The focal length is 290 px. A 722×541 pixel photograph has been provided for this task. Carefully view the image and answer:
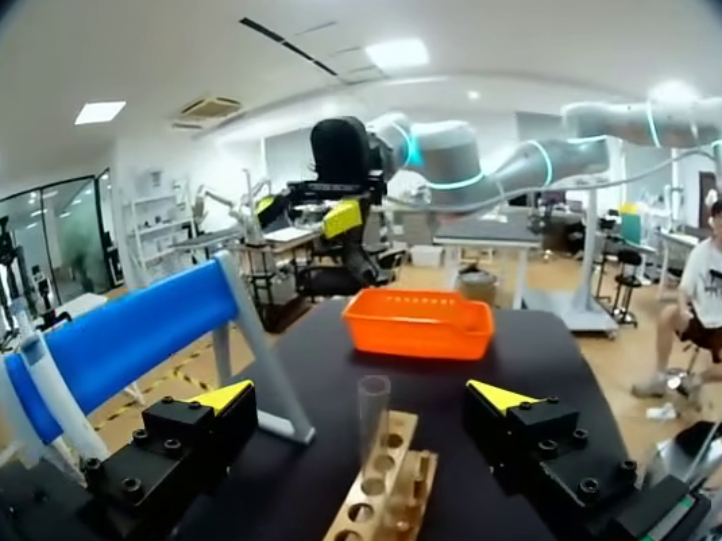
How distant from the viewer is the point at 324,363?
0.543 meters

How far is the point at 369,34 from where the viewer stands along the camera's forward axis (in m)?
2.030

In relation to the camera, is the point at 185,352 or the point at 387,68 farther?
the point at 387,68

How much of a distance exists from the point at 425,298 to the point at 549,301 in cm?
215.7

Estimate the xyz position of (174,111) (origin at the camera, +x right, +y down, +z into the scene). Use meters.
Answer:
(-2.589, -2.268, 2.926)

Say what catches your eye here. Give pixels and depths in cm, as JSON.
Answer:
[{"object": "wooden rack", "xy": [365, 524], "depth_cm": 16.2}, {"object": "orange bin", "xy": [419, 325], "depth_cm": 51.0}]

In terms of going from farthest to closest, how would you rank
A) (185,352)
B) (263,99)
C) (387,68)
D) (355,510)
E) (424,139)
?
(263,99), (387,68), (185,352), (424,139), (355,510)

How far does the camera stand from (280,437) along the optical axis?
1.168ft

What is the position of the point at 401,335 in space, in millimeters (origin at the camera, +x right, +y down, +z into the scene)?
(77, 123, 532)

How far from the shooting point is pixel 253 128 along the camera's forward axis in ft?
15.764

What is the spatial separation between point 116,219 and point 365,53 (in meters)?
4.262

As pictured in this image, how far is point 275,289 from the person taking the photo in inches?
102.73

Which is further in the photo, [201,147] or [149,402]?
[201,147]

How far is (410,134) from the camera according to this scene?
435 mm

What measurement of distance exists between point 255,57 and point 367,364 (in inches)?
120.55

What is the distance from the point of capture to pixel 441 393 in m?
0.434

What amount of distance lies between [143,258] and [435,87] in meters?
4.892

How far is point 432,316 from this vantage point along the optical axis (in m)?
0.643
